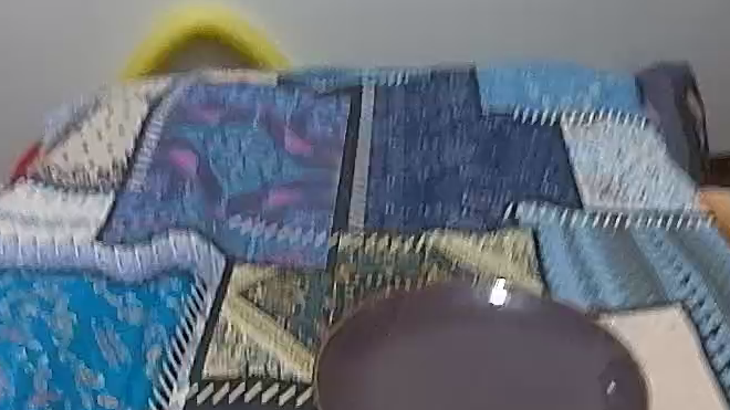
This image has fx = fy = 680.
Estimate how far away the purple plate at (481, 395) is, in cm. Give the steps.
Real size ≈ 19.3 cm
Edge pixels: (313, 400), (648, 395)
Size in the image = √((648 − 313)² + (400 − 395)²) = 335 px
Depth = focal length × real size / size in the image = 680 × 19.3 / 335 = 39.2 cm
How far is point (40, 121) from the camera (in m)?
1.277
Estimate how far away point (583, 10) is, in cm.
157.0
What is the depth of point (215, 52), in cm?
133.0
